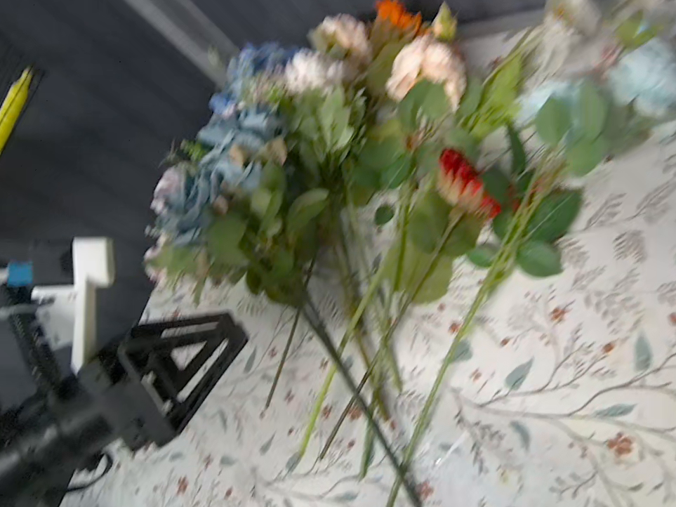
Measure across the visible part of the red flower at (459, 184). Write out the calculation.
Actual span ≈ 6.7 cm
Edge pixels: (440, 157), (484, 219)
Span in the image = √((484 − 440)² + (219 − 157)²) = 76 px
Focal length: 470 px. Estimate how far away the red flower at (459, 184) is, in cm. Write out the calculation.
Depth = focal length × actual span / span in the image = 470 × 6.7 / 76 = 41.4 cm
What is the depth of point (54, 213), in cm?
68.6
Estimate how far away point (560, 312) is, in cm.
40.4
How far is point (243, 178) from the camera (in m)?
0.483
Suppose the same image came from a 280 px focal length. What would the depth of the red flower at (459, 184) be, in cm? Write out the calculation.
Depth = focal length × actual span / span in the image = 280 × 6.7 / 76 = 24.7 cm
